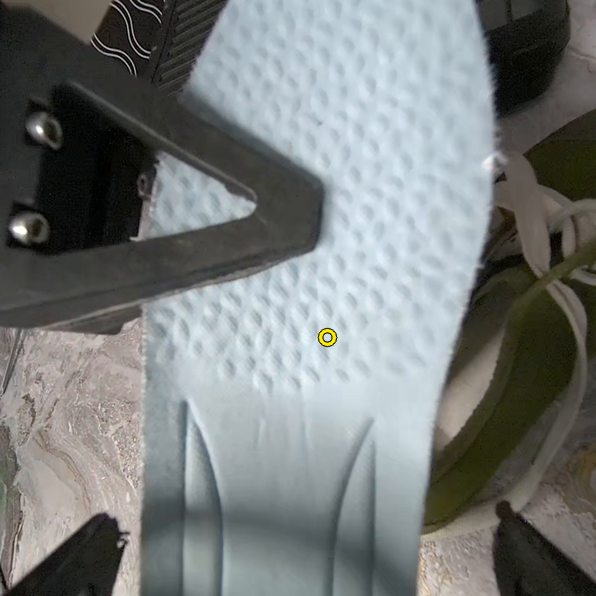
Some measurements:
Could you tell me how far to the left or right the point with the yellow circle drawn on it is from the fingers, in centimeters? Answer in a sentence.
Laterally, the point with the yellow circle drawn on it lies away from the gripper tips by 0.4 cm to the right.

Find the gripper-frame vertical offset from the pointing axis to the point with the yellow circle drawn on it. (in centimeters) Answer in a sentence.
On the wrist cam picture, the point with the yellow circle drawn on it is away from where the fingers aim, vertically, by 4.5 cm up.

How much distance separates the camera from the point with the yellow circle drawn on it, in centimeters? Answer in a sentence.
The camera is separated from the point with the yellow circle drawn on it by 8.7 cm.

